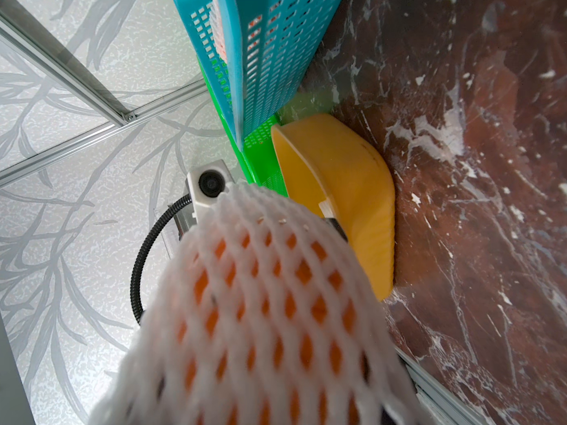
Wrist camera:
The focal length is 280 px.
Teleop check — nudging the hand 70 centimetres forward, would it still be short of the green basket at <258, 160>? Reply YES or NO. NO
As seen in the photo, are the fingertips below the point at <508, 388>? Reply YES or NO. NO
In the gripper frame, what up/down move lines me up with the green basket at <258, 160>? down by 10.1 centimetres
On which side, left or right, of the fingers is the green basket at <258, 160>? left
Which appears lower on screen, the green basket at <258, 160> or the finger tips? the finger tips
